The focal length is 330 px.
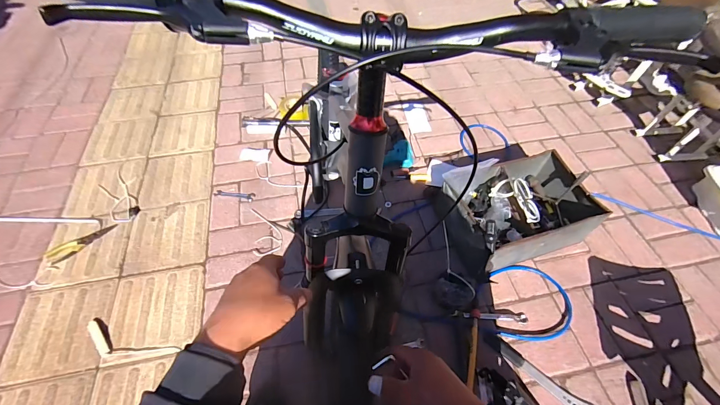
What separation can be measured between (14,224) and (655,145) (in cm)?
229.5

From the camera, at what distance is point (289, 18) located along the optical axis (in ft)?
0.902

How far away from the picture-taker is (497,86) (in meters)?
1.497

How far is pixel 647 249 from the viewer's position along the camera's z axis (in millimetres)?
1038

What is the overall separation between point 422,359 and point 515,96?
1397 millimetres

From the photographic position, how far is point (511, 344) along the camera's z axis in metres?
0.880

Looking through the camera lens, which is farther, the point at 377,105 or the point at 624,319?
the point at 624,319

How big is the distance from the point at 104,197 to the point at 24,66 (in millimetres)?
951

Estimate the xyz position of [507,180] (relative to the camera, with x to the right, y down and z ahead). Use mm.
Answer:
(451, -67, 1001)

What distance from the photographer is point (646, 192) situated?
1.160 meters

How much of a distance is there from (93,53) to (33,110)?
16.35 inches

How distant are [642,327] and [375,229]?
0.920 meters

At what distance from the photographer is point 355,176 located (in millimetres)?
417

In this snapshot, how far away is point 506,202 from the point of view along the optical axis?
3.317ft

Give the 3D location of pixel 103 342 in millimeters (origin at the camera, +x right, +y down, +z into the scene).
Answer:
(-680, 370, 866)

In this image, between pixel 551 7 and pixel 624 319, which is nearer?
pixel 624 319

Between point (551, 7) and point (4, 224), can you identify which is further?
point (551, 7)

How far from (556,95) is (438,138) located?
64.0 cm

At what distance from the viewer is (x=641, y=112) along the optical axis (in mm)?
1419

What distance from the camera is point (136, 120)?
4.340ft

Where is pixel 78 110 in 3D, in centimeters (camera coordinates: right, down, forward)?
(-115.4, -37.7, 134.1)

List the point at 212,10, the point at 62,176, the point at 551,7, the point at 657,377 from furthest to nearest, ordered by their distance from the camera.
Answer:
1. the point at 551,7
2. the point at 62,176
3. the point at 657,377
4. the point at 212,10

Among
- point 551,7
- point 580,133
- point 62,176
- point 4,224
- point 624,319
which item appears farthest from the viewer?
point 551,7
